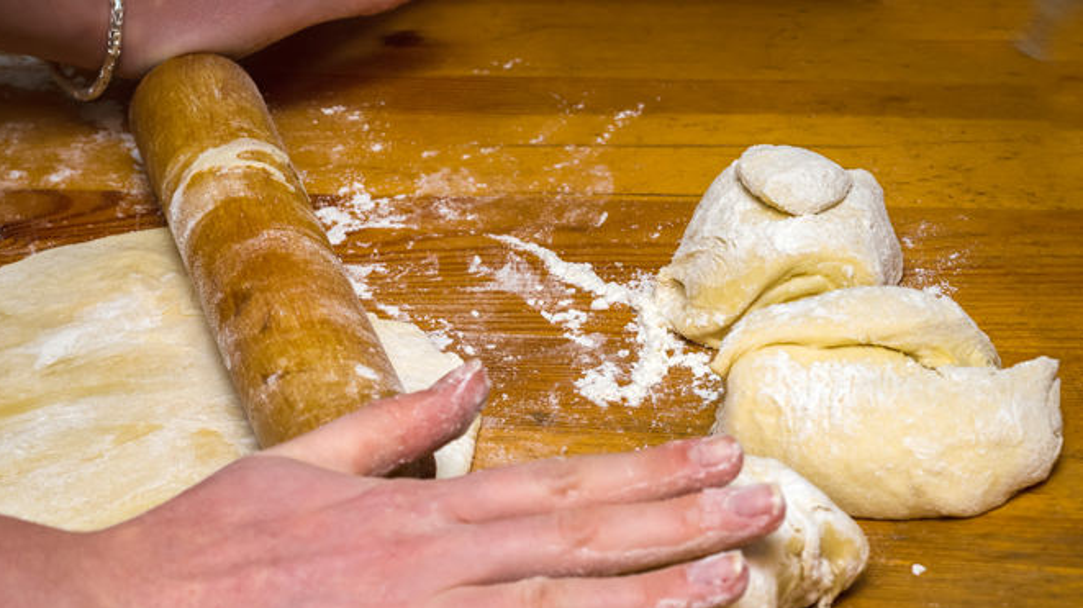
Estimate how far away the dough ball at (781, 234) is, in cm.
78.0
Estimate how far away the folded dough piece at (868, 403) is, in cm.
71.5
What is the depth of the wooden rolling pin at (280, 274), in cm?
77.7
